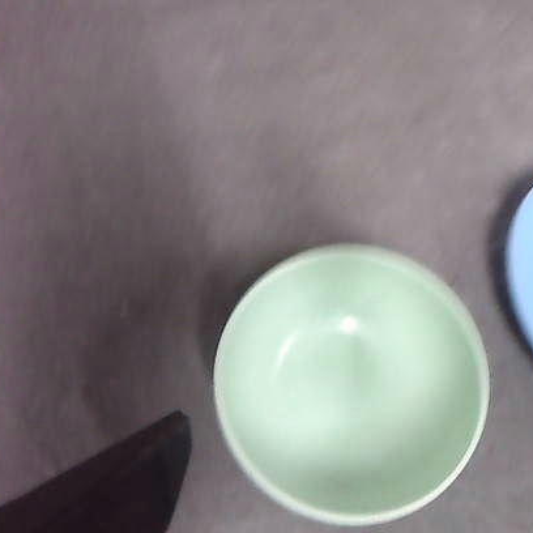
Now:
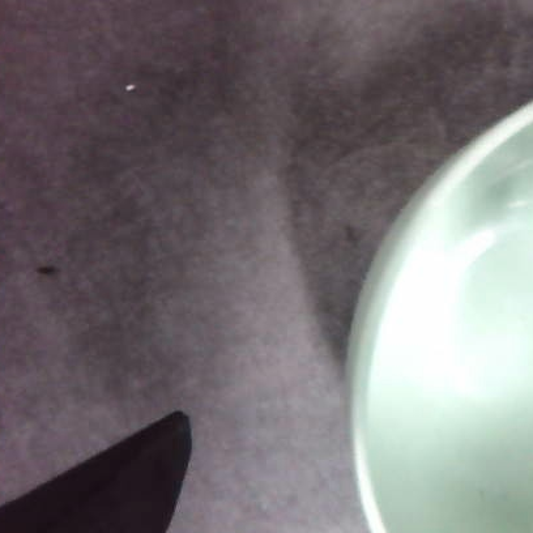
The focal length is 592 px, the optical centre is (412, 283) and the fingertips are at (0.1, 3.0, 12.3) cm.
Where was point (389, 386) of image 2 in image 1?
[258, 423]
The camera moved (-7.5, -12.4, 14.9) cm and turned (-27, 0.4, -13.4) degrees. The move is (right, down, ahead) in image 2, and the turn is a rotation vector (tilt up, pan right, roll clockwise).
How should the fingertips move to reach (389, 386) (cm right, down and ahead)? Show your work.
Same point in image 1: (258, 423)
Lens distortion: small
With the camera's turn undone = (258, 423) rotated by (27, -0.4, 13.4) degrees = (256, 100)
Shift in y = 100 - 386 = -286 px
Pixels from centre = 100 - 283 = -183 px
Depth = (focal length * move down - pixels from centre * move ahead) / shift = (592 * (-12.4) - (-183) * 14.9) / (-286) = (-7340.8 - (-2726.7)) / (-286) = -4614.1 / (-286) = 16.1 cm
Right of the camera = (x - centre x) * depth / focal length = (389 - 412) * 16.1 / 592 = -0.6 cm
Down from the camera = (y - centre y) * depth / focal length = (386 - 283) * 16.1 / 592 = 2.8 cm
Offset = (right, down, depth) - fingertips = (-0.6, 2.8, 16.1) - (0.1, 3.0, 12.3) = (-0.7, -0.2, 3.8) cm
Between the fingers? no
